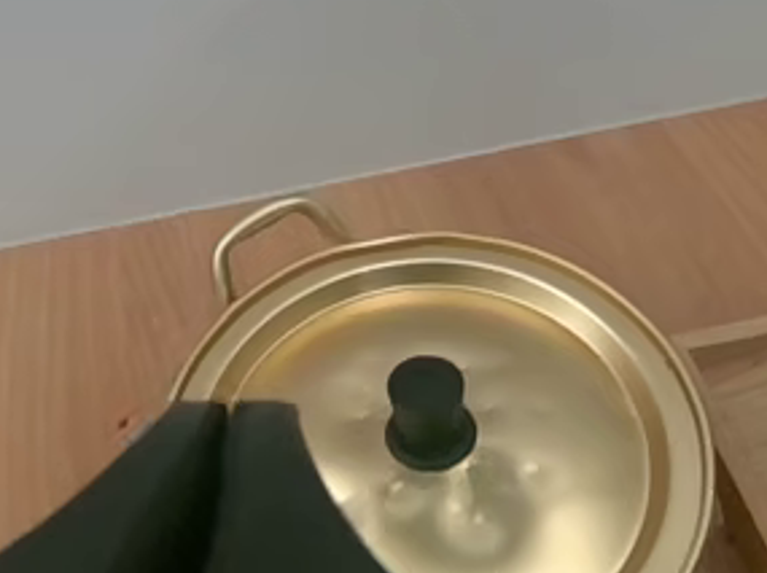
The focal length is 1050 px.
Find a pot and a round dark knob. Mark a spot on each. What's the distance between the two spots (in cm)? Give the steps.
Pot: at (501, 423), depth ≈ 32.7 cm
Round dark knob: at (429, 431), depth ≈ 29.8 cm
Difference in the image plane ≈ 2.5 cm
Depth difference = 32.7 - 29.8 = 2.9 cm
Straight-line distance = √(difference in the image plane² + depth difference²) = √(2.5² + 2.9²) = 3.8 cm
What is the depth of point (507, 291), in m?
0.37
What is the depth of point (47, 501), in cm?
40.5
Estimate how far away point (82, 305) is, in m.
0.48
